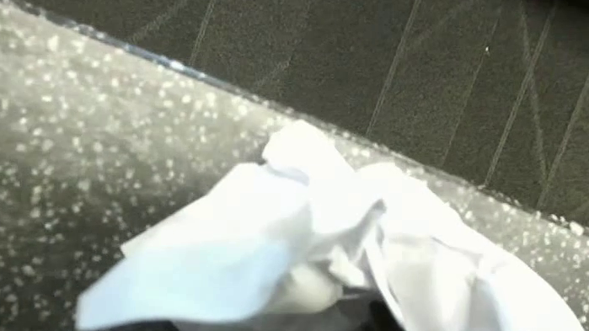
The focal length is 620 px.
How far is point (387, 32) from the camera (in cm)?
101.8
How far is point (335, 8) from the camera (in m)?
1.002
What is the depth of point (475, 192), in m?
0.181
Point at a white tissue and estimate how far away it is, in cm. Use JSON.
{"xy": [309, 231], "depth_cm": 14.5}
